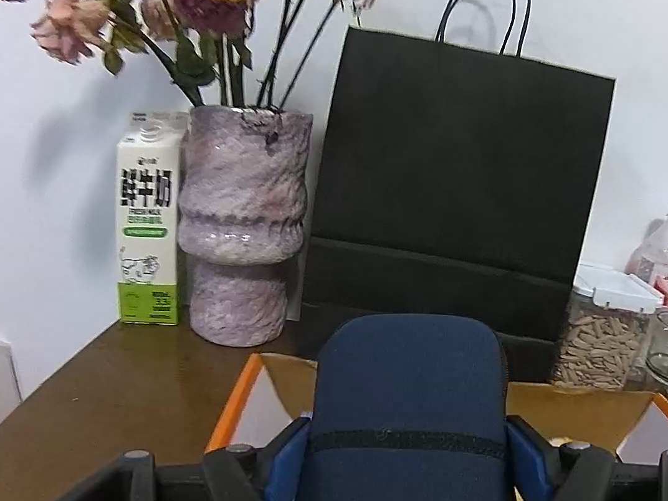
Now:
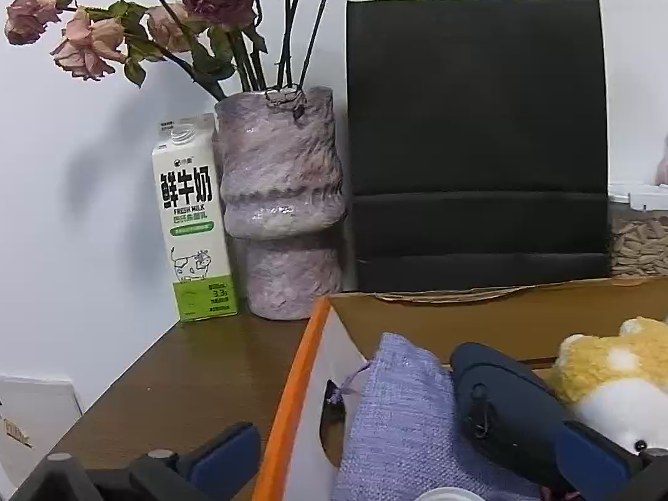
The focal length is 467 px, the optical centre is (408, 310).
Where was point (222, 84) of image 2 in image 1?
[201, 89]
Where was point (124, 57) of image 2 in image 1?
[105, 43]
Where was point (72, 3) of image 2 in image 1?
out of view
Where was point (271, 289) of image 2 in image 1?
[213, 312]
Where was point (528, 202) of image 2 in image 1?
[488, 278]
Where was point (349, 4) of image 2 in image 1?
[350, 30]
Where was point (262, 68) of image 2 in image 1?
[243, 83]
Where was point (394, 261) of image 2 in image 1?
[340, 311]
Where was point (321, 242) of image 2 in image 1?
[270, 274]
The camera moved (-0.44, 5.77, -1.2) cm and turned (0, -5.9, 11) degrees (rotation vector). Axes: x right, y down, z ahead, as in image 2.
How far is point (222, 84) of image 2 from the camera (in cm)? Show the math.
Match in image 1: (201, 89)
Lens distortion: too large to triangulate
Estimated depth: about 42.4 cm
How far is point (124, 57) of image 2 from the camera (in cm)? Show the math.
Match in image 1: (105, 43)
Lens distortion: too large to triangulate
Estimated depth: about 32.8 cm
